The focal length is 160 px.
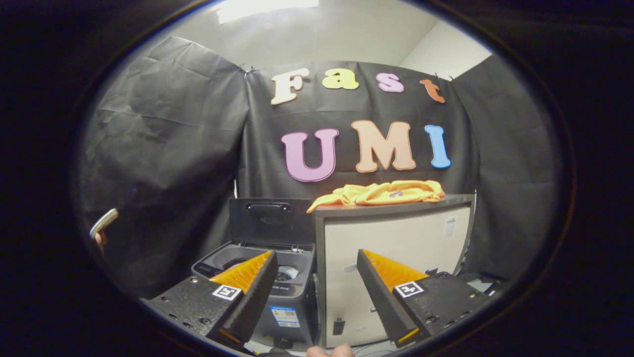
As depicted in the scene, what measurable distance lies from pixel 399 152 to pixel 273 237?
74.8cm

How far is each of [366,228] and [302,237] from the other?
0.365 meters

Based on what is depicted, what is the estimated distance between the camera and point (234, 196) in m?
0.755

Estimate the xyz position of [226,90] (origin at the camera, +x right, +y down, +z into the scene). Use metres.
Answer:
(-0.542, -0.618, 0.657)

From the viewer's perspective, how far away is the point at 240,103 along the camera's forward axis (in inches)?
30.42

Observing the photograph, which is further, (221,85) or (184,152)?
(221,85)

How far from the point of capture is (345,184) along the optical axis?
2.621 feet

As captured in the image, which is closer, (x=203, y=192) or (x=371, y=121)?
(x=203, y=192)

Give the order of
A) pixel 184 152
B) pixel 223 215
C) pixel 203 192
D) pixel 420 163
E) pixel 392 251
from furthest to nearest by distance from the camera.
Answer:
1. pixel 420 163
2. pixel 223 215
3. pixel 203 192
4. pixel 184 152
5. pixel 392 251

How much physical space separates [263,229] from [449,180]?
101.0 centimetres

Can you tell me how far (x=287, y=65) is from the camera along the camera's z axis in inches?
32.92

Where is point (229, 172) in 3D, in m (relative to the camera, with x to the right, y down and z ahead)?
(-0.451, -0.072, 0.712)

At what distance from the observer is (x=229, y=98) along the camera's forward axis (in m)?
0.690

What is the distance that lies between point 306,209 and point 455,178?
34.87 inches

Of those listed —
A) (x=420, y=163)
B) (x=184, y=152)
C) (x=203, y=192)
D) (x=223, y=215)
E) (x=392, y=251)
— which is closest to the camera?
(x=392, y=251)

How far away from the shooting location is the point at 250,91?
82.9cm

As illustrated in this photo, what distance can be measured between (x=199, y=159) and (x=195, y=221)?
0.292 metres

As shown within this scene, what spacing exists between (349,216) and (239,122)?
830mm

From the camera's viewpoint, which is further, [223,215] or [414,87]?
[414,87]

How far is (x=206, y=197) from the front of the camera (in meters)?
0.568

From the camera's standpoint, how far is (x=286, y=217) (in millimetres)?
573

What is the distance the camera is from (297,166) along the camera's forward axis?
2.743 feet

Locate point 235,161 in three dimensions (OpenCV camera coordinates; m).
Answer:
(-0.439, -0.136, 0.743)
